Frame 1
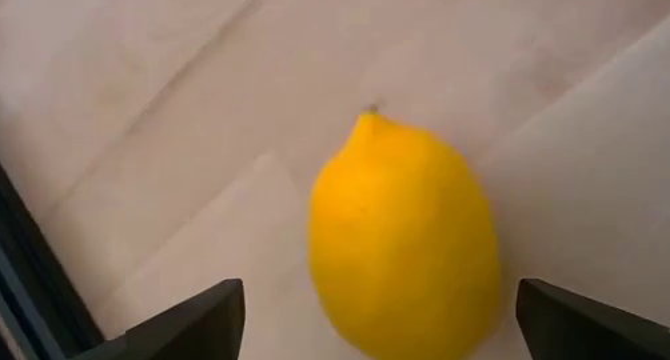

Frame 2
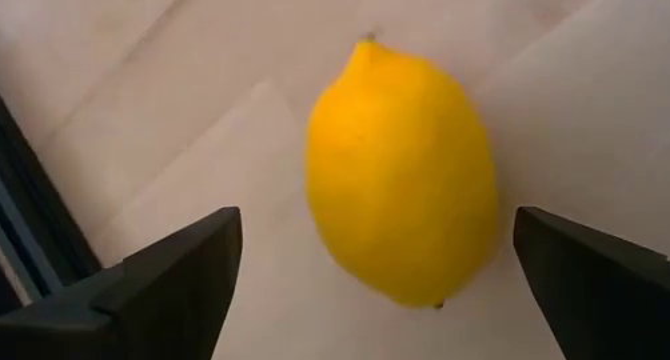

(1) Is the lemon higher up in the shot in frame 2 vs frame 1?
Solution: yes
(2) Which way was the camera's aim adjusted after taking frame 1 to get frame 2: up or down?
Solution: down
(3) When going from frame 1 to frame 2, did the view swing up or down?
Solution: down
